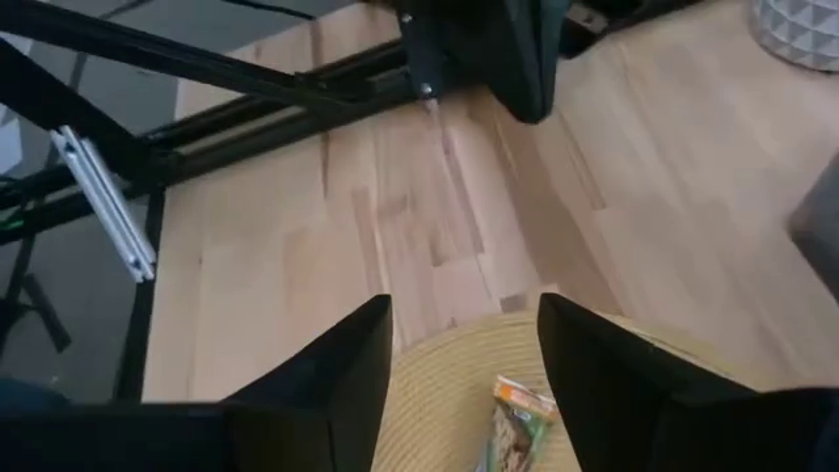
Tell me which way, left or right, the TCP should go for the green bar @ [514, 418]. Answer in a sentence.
In the photo, the green bar @ [514, 418] is found to the right of the gripper.
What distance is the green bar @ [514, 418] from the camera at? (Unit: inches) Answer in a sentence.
The camera is separated from the green bar @ [514, 418] by 11 in.
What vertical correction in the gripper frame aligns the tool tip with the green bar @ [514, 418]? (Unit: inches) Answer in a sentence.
The up/down offset of the green bar @ [514, 418] from the tool axis, in the gripper frame, is 6 in down.
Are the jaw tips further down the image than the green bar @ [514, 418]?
No.
